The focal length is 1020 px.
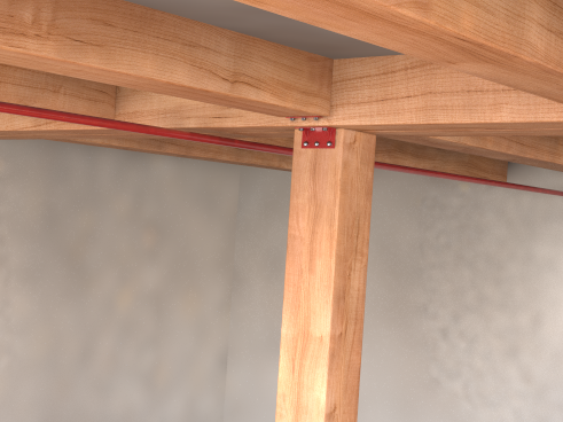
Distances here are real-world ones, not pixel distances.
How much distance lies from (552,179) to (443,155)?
129cm

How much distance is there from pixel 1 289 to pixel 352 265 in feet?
16.2

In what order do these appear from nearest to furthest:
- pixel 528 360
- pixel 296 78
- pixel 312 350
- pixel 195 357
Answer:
1. pixel 296 78
2. pixel 312 350
3. pixel 528 360
4. pixel 195 357

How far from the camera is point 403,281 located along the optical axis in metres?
10.2

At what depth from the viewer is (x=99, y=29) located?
3.62m

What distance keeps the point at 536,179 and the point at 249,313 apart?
11.7 feet

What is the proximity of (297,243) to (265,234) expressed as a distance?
6.29 m

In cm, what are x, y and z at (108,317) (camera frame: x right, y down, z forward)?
(-173, 106, 1003)

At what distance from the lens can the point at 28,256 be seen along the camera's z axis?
9.19 meters

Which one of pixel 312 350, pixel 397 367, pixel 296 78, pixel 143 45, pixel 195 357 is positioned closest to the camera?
pixel 143 45

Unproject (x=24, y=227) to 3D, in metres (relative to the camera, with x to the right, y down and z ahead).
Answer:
(-2.35, 0.15, 9.15)

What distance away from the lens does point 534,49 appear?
302 cm

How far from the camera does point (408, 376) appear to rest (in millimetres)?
10100

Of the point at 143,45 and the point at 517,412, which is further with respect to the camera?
the point at 517,412

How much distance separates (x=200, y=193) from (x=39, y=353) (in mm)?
2660

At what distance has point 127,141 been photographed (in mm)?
7755

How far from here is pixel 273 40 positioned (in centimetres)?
437

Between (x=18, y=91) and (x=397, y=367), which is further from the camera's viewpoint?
(x=397, y=367)

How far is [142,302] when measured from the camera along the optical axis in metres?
10.4

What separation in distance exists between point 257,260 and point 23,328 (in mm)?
3045

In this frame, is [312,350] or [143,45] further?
[312,350]

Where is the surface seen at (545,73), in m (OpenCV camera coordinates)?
(0.81, -0.42, 3.23)

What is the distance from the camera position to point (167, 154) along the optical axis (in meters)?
8.33
